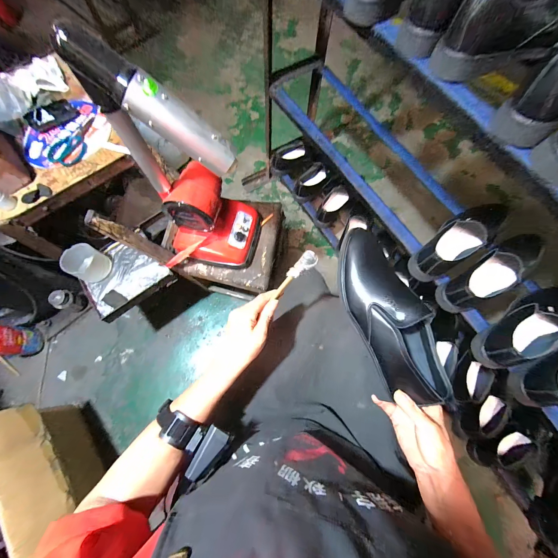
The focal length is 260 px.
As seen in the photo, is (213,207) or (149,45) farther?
(149,45)

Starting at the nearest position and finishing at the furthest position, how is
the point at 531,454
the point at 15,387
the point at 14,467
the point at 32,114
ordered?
the point at 14,467
the point at 32,114
the point at 531,454
the point at 15,387

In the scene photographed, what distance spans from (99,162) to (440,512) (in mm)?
899

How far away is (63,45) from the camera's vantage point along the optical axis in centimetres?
30.5

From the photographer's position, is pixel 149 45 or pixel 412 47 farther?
pixel 149 45

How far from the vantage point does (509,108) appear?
0.343m

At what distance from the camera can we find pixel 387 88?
1280mm

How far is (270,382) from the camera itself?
1.528ft

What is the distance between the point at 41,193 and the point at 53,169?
0.242ft

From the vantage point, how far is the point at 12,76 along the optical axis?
0.661 meters

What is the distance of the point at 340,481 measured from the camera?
29.5 cm

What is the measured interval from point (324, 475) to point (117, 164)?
30.61 inches

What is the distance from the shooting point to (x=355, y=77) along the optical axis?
1410mm

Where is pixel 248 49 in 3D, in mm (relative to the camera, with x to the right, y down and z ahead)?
(-170, -1264, 1402)

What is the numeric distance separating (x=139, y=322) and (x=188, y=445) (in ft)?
2.368

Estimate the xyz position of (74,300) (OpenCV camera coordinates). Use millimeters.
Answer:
(-712, 76, 887)

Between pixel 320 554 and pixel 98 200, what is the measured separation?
3.636 feet

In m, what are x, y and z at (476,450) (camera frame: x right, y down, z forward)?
(0.559, 0.484, 0.721)

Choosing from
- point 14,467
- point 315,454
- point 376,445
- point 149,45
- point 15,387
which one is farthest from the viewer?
point 149,45

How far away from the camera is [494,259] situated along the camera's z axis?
24.44 inches

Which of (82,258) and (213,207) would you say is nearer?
(213,207)

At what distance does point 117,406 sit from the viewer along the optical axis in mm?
862

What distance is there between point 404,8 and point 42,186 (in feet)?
2.587
